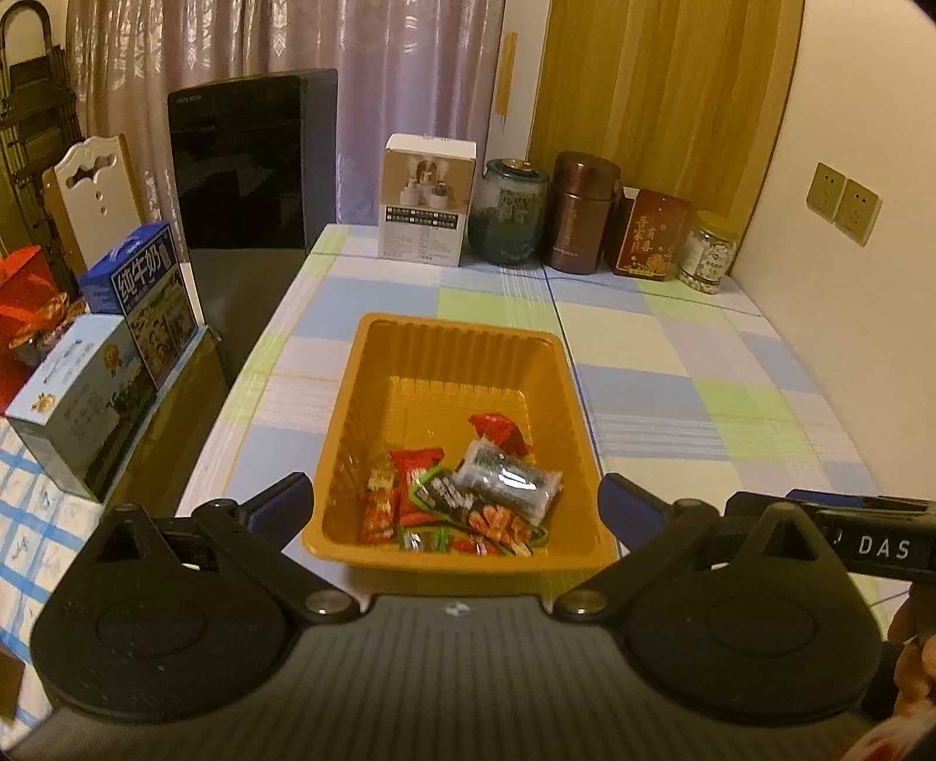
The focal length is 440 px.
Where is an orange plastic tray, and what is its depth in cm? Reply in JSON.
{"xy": [417, 376], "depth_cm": 47.5}
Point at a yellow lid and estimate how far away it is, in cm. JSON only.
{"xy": [709, 223], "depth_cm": 67.4}
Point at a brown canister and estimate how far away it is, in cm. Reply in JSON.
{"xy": [586, 183], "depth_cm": 62.5}
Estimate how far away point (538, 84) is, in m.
0.600
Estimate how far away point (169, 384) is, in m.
0.780
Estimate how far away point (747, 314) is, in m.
0.703
